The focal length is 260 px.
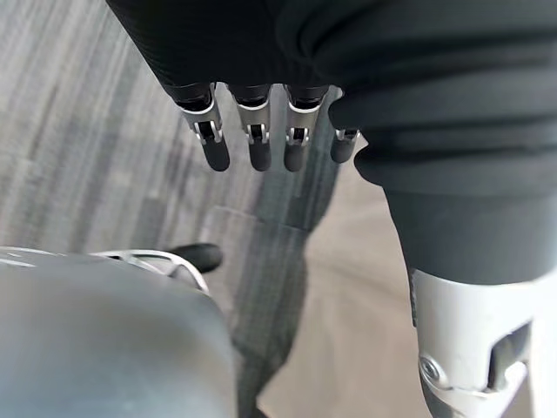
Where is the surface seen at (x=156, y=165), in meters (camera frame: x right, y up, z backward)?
(-0.263, 0.106, -0.533)

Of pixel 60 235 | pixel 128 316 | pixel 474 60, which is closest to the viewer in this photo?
pixel 474 60

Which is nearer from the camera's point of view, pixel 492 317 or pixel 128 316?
pixel 492 317

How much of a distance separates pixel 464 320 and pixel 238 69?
97 millimetres

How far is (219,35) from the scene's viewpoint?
7.0 cm

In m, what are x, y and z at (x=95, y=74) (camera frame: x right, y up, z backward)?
(-0.366, 0.274, -0.504)

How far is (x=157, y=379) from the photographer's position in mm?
125

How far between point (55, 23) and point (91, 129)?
0.687 ft

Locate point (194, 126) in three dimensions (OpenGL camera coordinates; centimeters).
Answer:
(-5.1, 5.0, -14.6)

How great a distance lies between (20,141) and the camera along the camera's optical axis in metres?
0.459

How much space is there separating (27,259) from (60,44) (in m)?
0.552

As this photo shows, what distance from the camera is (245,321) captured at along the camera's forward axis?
1.949 feet

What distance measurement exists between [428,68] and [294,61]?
41 millimetres

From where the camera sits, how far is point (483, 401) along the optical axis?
72mm

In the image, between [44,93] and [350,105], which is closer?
[350,105]

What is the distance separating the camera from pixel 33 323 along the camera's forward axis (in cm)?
11.4

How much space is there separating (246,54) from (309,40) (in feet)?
0.085

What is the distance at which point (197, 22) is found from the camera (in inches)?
2.61

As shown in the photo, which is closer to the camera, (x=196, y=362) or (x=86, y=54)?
(x=196, y=362)

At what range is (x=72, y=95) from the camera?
491 millimetres

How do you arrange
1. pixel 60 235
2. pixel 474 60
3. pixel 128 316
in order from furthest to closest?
1. pixel 60 235
2. pixel 128 316
3. pixel 474 60

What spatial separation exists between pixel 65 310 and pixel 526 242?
6.96 inches

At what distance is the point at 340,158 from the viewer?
166mm
